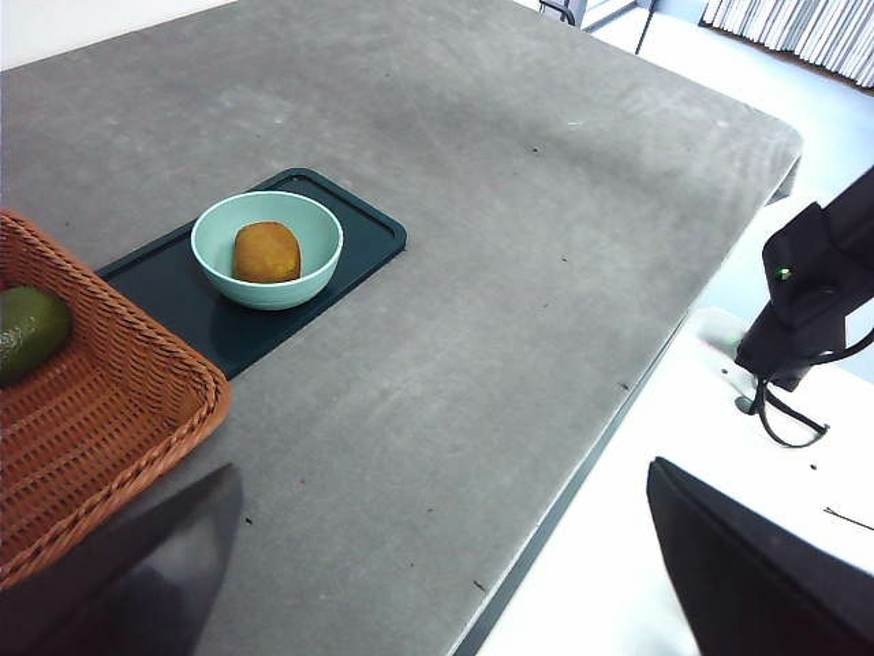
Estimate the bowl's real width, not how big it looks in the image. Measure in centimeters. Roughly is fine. 12 cm.
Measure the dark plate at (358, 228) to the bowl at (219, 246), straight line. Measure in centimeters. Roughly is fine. 14 cm.
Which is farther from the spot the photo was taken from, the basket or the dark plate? The dark plate.
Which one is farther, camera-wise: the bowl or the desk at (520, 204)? The desk.
